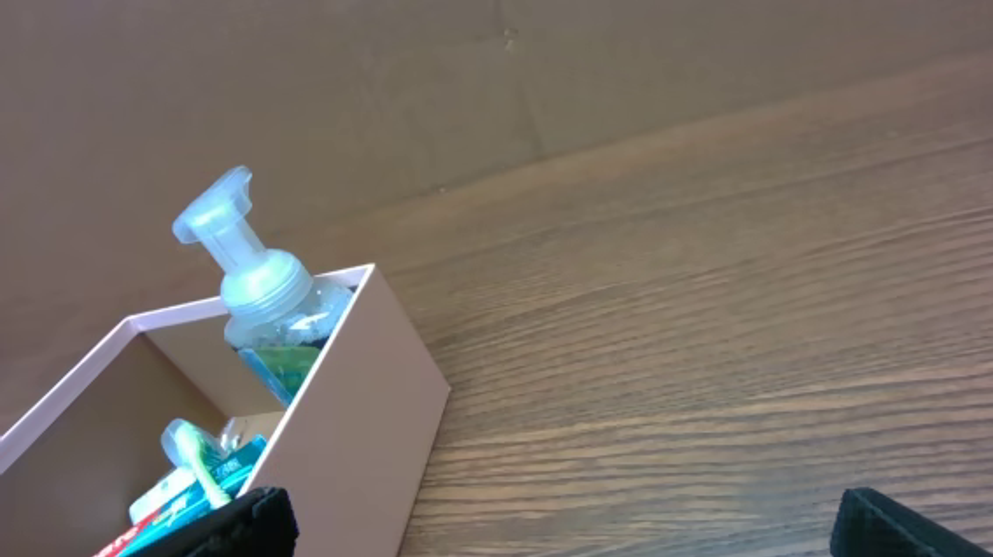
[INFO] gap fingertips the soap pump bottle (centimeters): 23.8
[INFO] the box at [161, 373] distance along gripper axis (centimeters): 24.7
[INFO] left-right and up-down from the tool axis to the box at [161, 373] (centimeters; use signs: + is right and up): (-26.1, -12.0)
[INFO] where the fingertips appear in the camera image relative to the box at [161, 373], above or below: below
